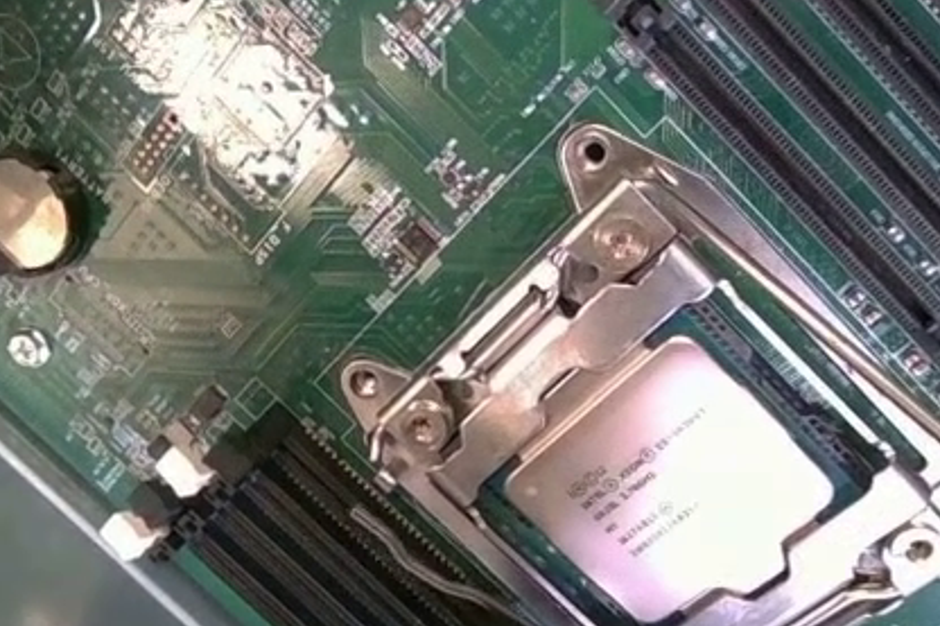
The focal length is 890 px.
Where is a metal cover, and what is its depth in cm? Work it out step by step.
Pixel: (669, 489)
Edge pixels: (586, 404), (763, 582)
Size in pixels = sqrt((763 - 586)^2 + (582 - 404)^2) = 251 px
Actual size: about 4.3 cm
Distance from the camera = focal length * actual size / size in pixels = 890 * 4.3 / 251 = 15.2 cm
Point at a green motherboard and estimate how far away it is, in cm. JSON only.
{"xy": [308, 138], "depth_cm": 14.7}
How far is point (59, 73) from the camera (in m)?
0.153
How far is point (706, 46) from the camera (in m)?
0.124
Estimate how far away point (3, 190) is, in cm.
15.8
